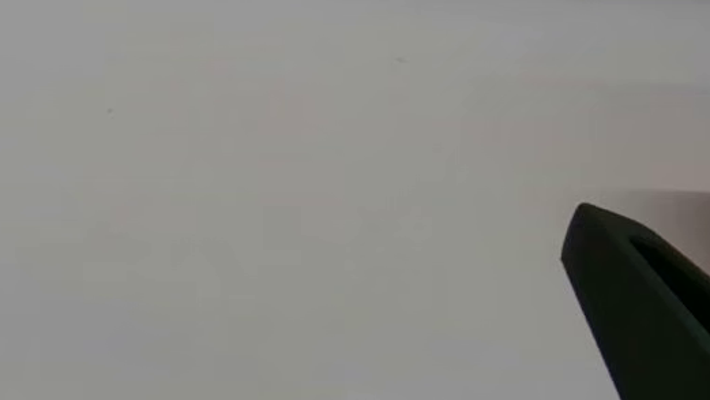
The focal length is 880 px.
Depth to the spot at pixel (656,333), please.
11.0 centimeters.
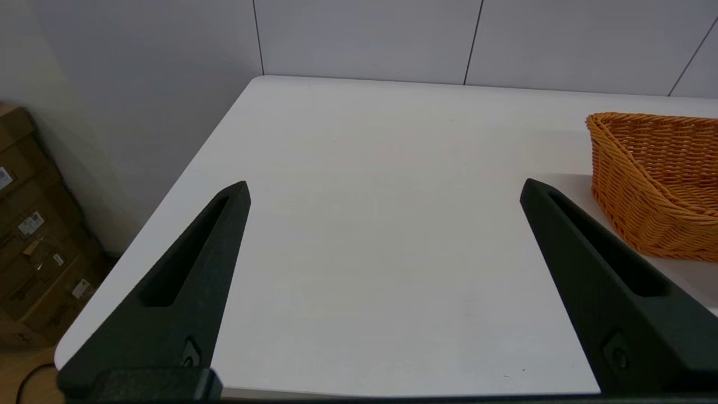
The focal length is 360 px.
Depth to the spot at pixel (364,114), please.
61.0 centimeters.
